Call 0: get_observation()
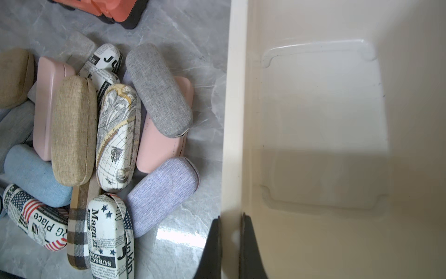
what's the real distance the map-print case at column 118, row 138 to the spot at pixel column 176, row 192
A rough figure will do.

around 12 cm

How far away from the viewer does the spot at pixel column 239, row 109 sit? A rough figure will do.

around 10 cm

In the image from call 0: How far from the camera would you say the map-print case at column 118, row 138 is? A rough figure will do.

around 23 cm

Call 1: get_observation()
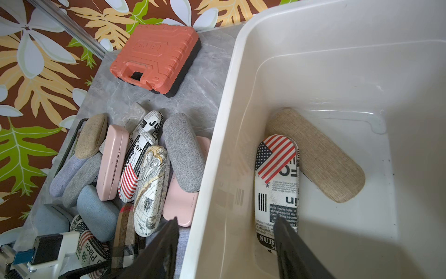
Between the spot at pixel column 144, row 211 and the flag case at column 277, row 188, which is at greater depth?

the spot at pixel column 144, row 211

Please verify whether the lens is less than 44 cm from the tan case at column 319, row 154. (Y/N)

Y

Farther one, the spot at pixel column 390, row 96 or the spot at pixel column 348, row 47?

the spot at pixel column 390, row 96

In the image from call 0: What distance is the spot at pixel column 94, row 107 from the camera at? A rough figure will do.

around 25 cm

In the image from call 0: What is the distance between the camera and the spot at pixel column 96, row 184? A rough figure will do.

around 26 cm

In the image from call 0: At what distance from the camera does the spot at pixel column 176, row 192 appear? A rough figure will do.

around 22 cm

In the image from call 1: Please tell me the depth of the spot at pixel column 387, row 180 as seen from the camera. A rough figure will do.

around 23 cm

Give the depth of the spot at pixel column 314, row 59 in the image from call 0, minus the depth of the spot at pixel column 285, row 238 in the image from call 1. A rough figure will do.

18 cm

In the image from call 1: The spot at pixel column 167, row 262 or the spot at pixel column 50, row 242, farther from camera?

the spot at pixel column 50, row 242

